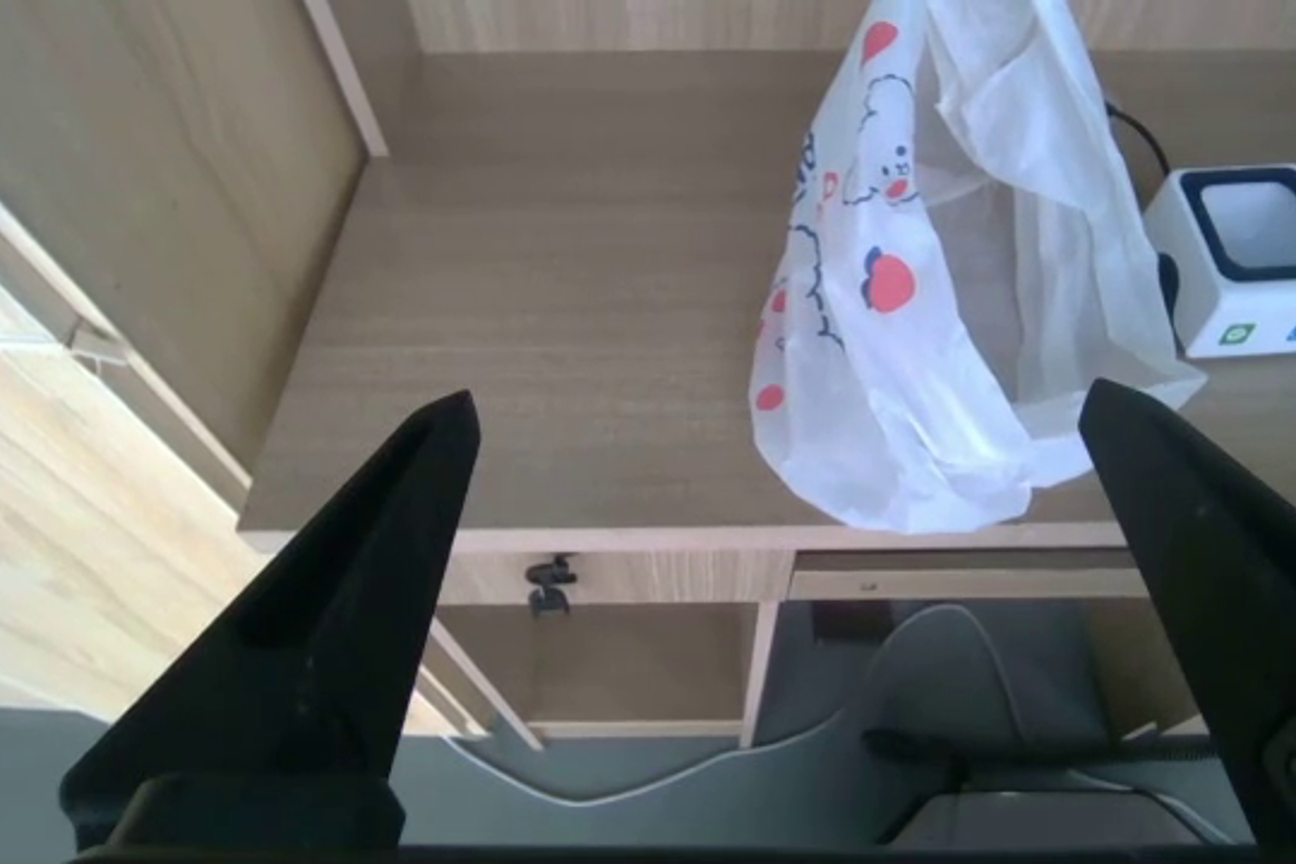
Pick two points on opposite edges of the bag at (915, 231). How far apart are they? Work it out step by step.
Physical size ≈ 25.5 cm
Edge pixels: (852, 50), (1016, 514)
Apparent size = √((1016 - 852)² + (514 - 50)²) = 492 px
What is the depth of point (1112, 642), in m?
1.084
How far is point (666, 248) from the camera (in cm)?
57.3
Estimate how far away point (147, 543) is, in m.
0.563
